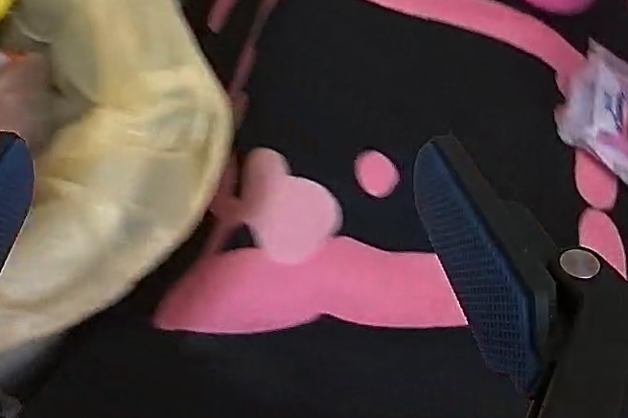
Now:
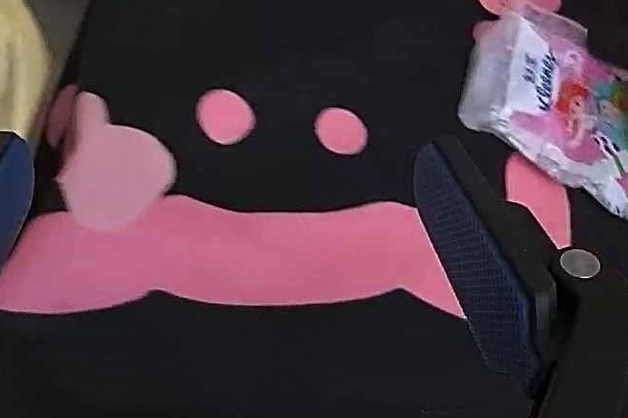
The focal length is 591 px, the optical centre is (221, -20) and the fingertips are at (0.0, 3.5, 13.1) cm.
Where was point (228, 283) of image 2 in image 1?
[380, 309]
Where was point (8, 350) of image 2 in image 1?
[195, 365]
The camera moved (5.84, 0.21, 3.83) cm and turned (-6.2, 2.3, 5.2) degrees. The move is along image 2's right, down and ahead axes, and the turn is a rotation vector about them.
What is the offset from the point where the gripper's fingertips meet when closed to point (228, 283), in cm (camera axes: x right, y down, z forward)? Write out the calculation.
Match in image 1: (380, 309)
Lens distortion: too large to triangulate
Estimated depth ≈ 16.4 cm
Right of the camera ≈ 0.2 cm
Down from the camera ≈ 9.3 cm
Offset = (right, down, depth) − fingertips = (0.2, 9.3, 16.4) − (0.0, 3.5, 13.1) = (0.2, 5.8, 3.3) cm
Between the fingers? no
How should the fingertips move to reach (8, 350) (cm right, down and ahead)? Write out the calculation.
Match in image 1: (195, 365)
Lens distortion: too large to triangulate
Estimated depth ≈ 13.9 cm
Right of the camera ≈ -6.2 cm
Down from the camera ≈ 10.8 cm
Offset = (right, down, depth) − fingertips = (-6.2, 10.8, 13.9) − (0.0, 3.5, 13.1) = (-6.2, 7.3, 0.8) cm
Between the fingers? no
